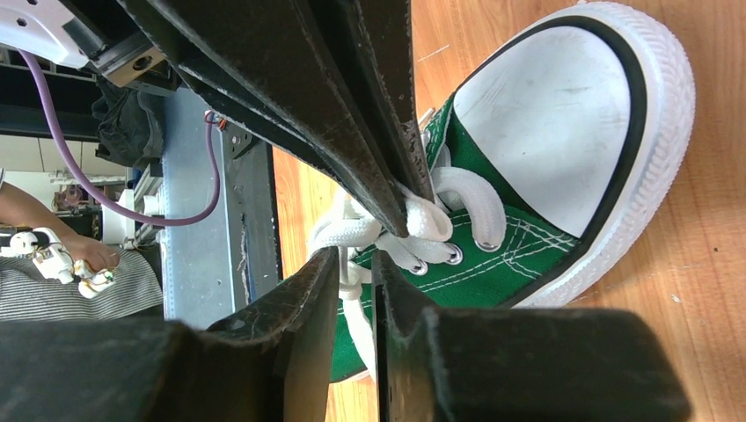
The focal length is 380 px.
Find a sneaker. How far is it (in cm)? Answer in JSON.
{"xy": [555, 136], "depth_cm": 11.4}
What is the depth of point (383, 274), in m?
0.111
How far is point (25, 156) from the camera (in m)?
3.269
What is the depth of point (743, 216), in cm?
11.2
